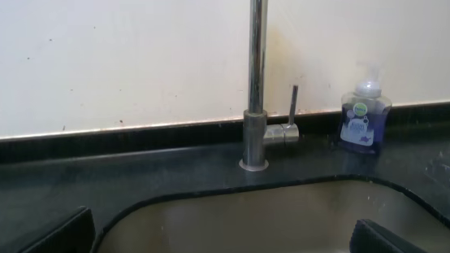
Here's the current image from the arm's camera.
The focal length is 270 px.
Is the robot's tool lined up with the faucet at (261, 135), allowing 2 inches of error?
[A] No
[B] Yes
[A]
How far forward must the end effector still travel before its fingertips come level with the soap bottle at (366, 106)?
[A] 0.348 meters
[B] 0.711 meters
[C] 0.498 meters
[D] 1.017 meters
[A]
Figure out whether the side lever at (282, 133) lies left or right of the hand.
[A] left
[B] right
[B]
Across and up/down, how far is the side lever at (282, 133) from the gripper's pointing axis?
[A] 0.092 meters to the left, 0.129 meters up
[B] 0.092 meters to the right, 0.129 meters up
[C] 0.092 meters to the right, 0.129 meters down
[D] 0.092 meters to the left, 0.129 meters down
[C]
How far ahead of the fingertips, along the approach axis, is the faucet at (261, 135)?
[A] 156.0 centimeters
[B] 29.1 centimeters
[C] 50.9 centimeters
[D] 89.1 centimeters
[B]
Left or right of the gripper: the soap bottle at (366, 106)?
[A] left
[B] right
[B]
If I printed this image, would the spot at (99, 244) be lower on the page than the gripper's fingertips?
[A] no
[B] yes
[B]
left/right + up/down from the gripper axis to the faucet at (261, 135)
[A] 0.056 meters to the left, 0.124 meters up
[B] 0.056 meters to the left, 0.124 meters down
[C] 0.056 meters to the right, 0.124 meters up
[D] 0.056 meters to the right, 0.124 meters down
[D]
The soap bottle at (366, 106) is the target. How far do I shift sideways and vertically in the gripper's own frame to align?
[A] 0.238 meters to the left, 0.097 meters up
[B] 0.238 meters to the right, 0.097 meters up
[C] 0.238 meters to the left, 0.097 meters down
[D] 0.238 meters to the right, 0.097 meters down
[D]
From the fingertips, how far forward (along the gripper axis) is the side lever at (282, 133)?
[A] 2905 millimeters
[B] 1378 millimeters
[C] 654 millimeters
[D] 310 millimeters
[D]
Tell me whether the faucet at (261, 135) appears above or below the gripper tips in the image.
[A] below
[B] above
[B]
